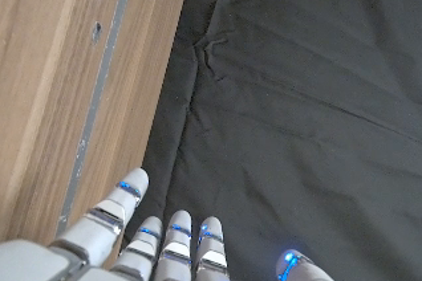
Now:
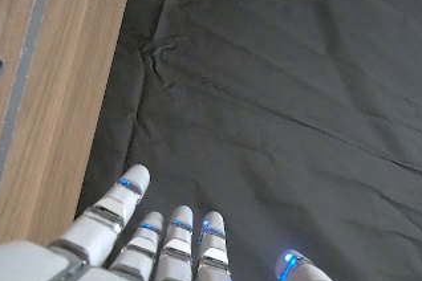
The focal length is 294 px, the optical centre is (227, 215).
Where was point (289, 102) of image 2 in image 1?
[337, 93]
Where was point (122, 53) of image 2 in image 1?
[178, 48]
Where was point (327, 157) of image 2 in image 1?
[376, 147]
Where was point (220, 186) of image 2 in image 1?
[269, 174]
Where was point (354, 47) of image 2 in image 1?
[405, 37]
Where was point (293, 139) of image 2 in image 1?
[341, 129]
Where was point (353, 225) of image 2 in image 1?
[405, 218]
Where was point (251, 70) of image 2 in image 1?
[299, 62]
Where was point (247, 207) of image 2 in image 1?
[294, 195]
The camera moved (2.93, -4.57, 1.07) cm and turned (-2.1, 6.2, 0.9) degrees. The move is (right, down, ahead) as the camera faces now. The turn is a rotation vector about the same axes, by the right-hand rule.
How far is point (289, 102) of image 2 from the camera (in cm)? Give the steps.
In image 1: (337, 93)
Lens distortion: small, but non-square pixels can throw off triangulation
Depth by eye: about 63.5 cm
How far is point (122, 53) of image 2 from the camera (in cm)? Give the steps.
In image 1: (178, 48)
Lens distortion: small, but non-square pixels can throw off triangulation
Depth by eye: about 53.5 cm
